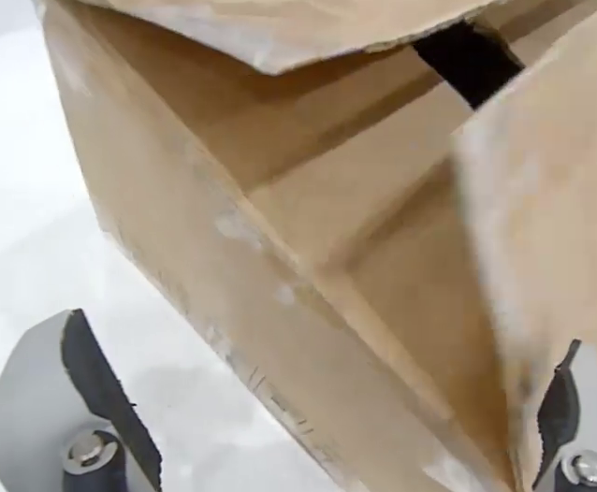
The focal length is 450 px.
depth of the spot at pixel (330, 128)
Roughly 0.172 m.
For this photo, is the spot at pixel (169, 73) or the spot at pixel (99, 120) closer to the camera?
The spot at pixel (169, 73).
distance from camera to the spot at pixel (162, 180)?
Roughly 0.180 m.
